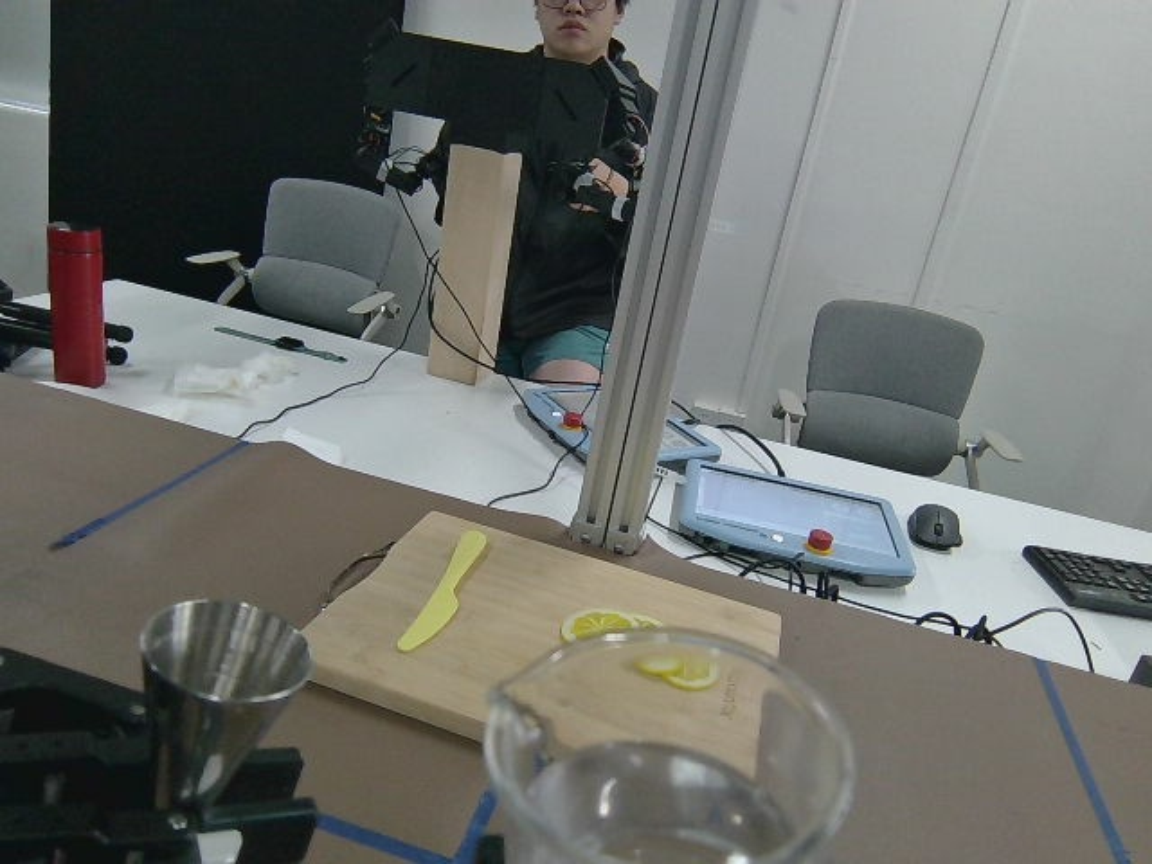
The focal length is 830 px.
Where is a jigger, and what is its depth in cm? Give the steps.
Position in the image: (225, 665)
Opposite edges: (220, 601), (236, 769)
Apparent span = sqrt((236 - 220)^2 + (769 - 601)^2) = 169 px
True span: about 5.2 cm
Depth = focal length * true span / apparent span = 830 * 5.2 / 169 = 25.5 cm
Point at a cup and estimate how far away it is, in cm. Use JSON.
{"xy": [641, 746], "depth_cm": 33.2}
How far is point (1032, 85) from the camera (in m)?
2.245
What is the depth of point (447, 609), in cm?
63.1
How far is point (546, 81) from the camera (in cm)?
126.9
